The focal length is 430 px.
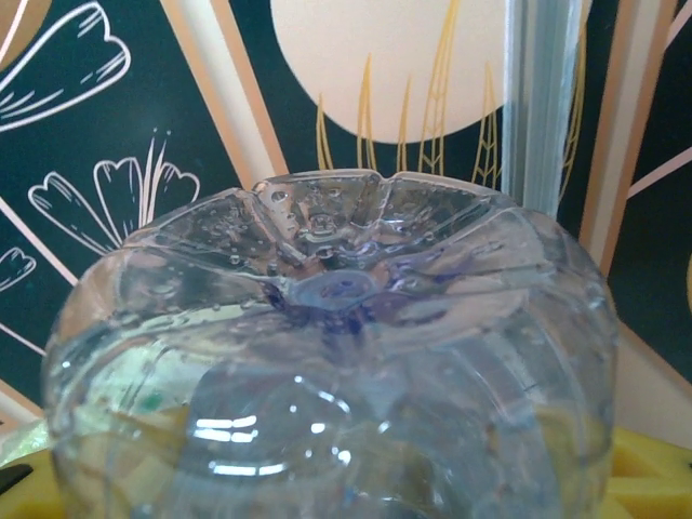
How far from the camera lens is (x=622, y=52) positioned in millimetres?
302

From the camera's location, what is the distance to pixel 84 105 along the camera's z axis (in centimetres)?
30.7

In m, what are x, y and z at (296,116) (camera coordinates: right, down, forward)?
(-0.040, -0.122, 0.353)

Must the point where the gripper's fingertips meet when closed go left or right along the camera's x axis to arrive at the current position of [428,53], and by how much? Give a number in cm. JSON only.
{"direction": "right", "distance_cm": 6.6}

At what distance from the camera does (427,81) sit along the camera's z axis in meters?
0.364

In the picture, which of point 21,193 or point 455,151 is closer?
point 21,193

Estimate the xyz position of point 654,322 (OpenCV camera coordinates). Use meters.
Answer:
(0.264, 0.050, 0.361)

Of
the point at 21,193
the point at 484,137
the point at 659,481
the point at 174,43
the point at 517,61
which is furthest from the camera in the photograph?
the point at 484,137

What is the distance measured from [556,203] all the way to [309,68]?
274 mm

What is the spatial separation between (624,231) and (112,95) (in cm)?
42.1

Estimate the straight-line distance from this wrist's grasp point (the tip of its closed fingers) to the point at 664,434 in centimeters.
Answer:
42.9

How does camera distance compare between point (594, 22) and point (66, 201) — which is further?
point (66, 201)

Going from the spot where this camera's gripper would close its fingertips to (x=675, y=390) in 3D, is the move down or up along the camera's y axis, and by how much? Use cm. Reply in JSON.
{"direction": "down", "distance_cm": 7.4}

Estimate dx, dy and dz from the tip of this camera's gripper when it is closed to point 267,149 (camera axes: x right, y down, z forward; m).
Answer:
(-0.069, -0.132, 0.271)

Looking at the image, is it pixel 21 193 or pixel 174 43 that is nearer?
pixel 174 43

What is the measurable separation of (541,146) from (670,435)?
0.934 ft

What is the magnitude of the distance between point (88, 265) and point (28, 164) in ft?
0.327

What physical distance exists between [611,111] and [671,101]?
5.1cm

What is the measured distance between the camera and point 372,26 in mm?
326

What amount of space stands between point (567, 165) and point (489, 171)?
7.3 centimetres

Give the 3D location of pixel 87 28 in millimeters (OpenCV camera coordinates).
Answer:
(-172, -156, 280)

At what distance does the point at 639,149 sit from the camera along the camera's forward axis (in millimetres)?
317

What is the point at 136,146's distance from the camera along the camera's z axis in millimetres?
334

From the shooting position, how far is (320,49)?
32.6cm

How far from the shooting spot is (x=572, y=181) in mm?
398

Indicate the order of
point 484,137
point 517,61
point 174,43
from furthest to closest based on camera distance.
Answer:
point 484,137 → point 517,61 → point 174,43

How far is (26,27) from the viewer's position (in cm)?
27.2
